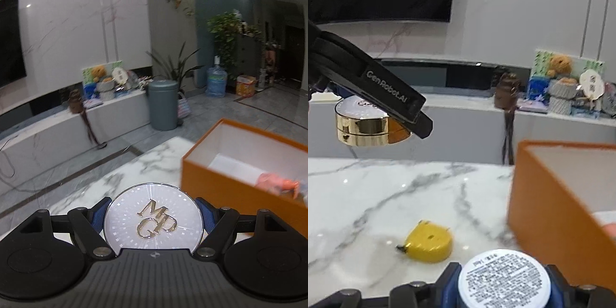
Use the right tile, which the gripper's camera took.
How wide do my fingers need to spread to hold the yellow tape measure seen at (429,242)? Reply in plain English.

Roughly 54 mm.

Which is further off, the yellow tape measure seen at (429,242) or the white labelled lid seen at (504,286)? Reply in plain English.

The yellow tape measure is more distant.

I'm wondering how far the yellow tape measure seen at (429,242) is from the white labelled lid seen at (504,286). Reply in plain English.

Looks like 254 mm.

